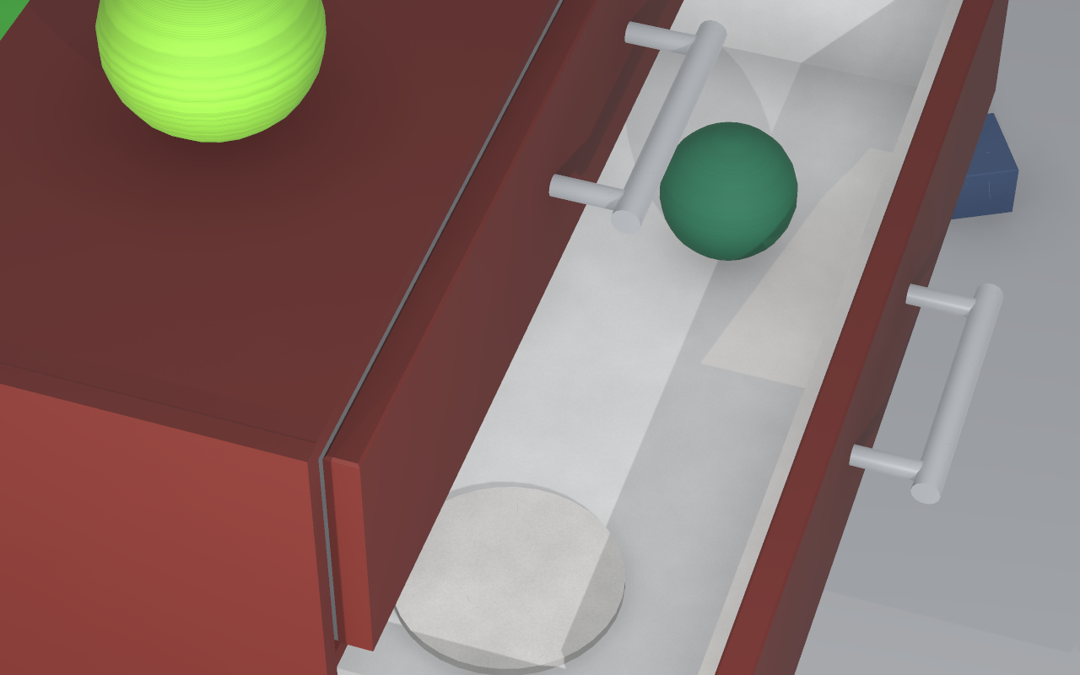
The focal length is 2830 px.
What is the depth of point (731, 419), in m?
1.115
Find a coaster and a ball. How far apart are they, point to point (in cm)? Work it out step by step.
Coaster: at (513, 582), depth ≈ 105.2 cm
Ball: at (729, 191), depth ≈ 113.7 cm
Difference across the image ≈ 17.3 cm
Depth difference = 113.7 - 105.2 = 8.5 cm
Distance = sqrt(difference across the image^2 + depth difference^2) = sqrt(17.3^2 + 8.5^2) = 19.3 cm
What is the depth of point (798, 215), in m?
1.196
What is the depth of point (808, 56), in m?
1.262
